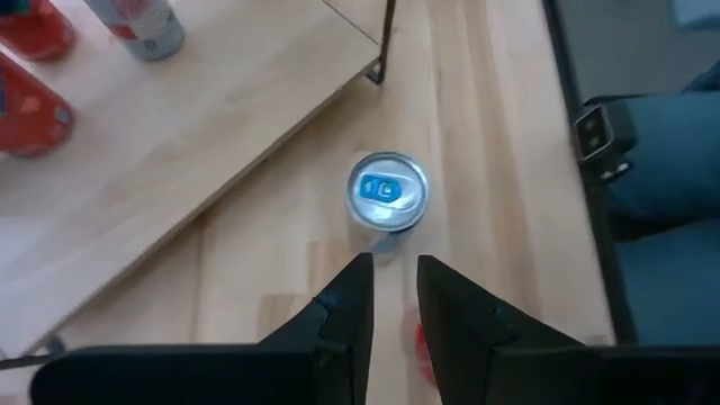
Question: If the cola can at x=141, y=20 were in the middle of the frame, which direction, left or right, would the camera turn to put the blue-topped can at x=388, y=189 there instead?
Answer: right

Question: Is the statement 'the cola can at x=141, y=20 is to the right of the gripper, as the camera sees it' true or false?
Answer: false

